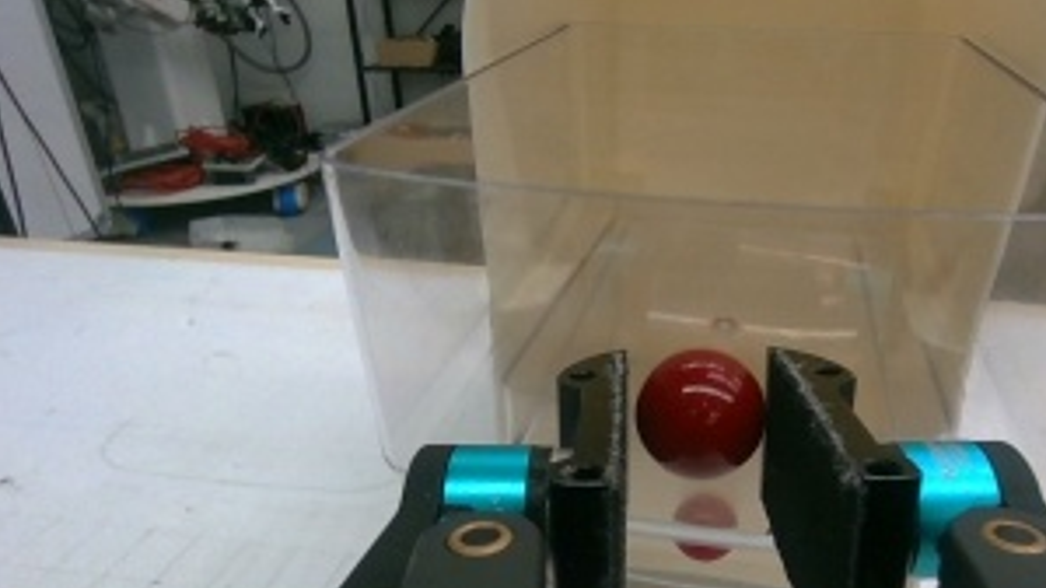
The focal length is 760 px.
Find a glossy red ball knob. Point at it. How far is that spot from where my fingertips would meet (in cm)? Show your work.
Where the fingertips would meet: at (678, 432), depth ~ 11.2 cm
Glossy red ball knob: at (697, 411), depth ~ 10.8 cm
Ahead = object depth - fingertip depth = 10.8 - 11.2 = -0.4 cm
Right of the fingertips ~ 0.2 cm
Down from the fingertips ~ -0.3 cm
Distance = sqrt(ahead**2 + right**2 + down**2) = sqrt((-0.4)**2 + 0.2**2 + (-0.3)**2) = 0.5 cm
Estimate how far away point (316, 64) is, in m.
2.95
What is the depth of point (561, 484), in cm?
7.7
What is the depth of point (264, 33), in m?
2.81
